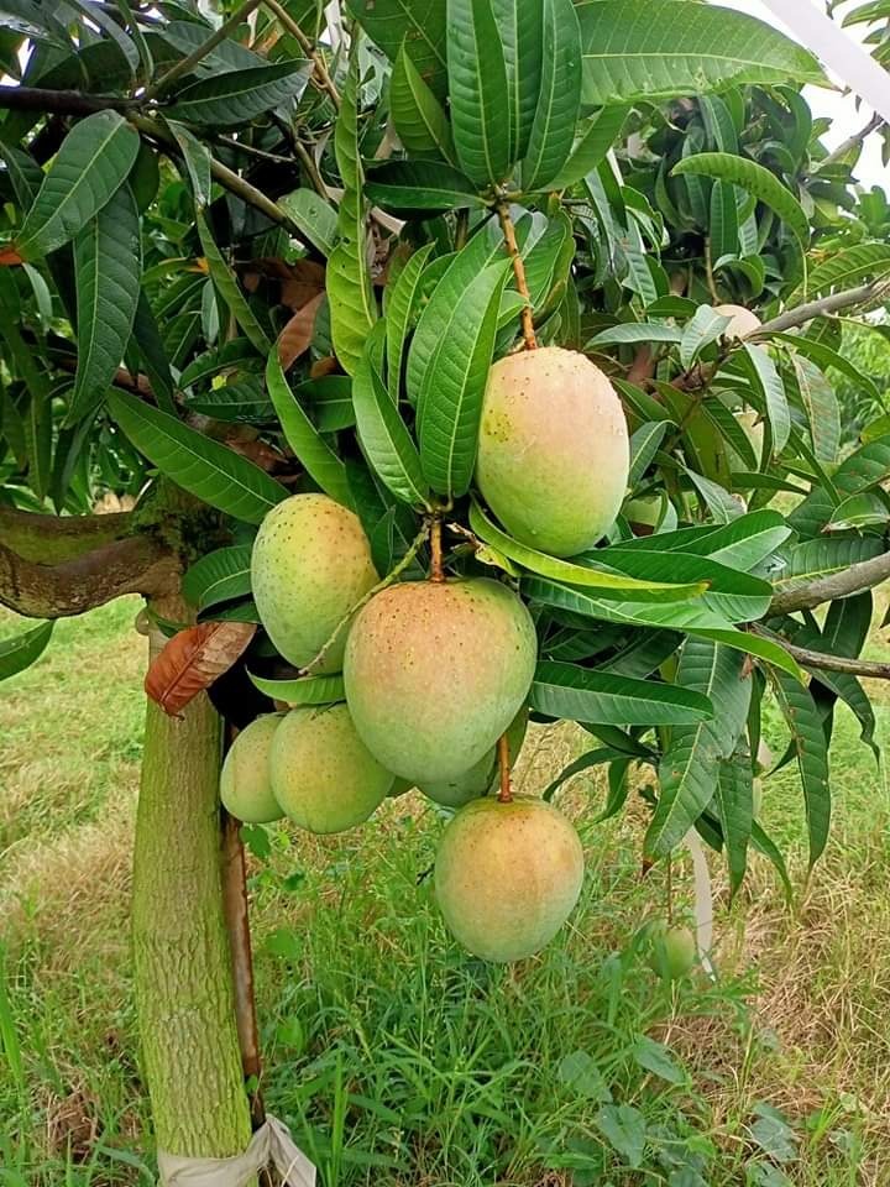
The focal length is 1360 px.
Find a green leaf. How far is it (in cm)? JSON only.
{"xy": [105, 298], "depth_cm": 83.6}
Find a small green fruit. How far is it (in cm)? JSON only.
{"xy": [508, 876], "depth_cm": 79.3}
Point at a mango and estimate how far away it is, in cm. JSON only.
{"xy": [553, 450], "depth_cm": 69.1}
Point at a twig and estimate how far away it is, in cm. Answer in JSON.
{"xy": [518, 273], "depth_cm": 72.1}
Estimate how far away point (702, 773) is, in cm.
89.5
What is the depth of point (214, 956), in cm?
121.7
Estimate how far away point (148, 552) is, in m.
1.063
